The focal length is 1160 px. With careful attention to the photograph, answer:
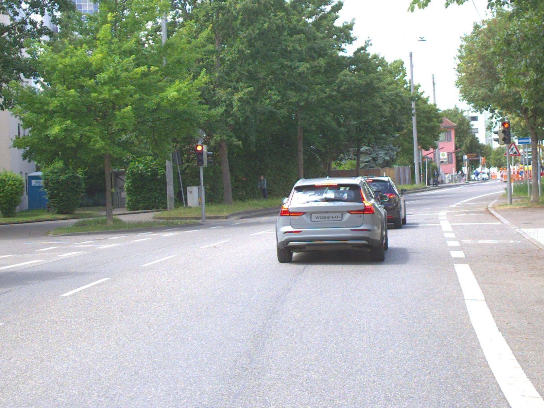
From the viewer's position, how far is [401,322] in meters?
12.1

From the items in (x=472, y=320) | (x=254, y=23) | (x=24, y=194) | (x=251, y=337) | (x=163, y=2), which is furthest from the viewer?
(x=24, y=194)

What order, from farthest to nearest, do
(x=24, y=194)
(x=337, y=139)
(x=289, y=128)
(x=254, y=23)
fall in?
1. (x=337, y=139)
2. (x=289, y=128)
3. (x=24, y=194)
4. (x=254, y=23)

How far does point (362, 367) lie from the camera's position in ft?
30.8

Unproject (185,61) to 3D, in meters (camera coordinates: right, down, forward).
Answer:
(-3.35, -5.47, 44.95)

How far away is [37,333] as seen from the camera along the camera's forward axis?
38.3 ft

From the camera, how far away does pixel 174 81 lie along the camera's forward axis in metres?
43.8

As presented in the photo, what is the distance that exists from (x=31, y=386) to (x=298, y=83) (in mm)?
46072

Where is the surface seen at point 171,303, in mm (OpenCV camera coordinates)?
(-1220, 1204, 14120)

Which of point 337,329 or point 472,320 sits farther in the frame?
point 472,320

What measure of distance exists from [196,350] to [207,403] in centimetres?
231

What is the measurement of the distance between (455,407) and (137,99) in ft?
114

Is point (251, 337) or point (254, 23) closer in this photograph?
point (251, 337)

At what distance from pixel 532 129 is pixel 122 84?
56.7 ft

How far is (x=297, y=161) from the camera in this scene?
75.5 m

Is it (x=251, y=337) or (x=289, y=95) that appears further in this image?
(x=289, y=95)

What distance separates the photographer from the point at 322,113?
6571 centimetres

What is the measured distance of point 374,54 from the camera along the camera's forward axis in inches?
2619

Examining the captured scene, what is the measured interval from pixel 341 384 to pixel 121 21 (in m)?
37.2

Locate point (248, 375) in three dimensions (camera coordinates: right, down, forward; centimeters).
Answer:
(-18, 130, 886)

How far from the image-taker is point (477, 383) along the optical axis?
338 inches

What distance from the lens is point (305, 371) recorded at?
29.8 ft

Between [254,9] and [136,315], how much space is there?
40.6 metres
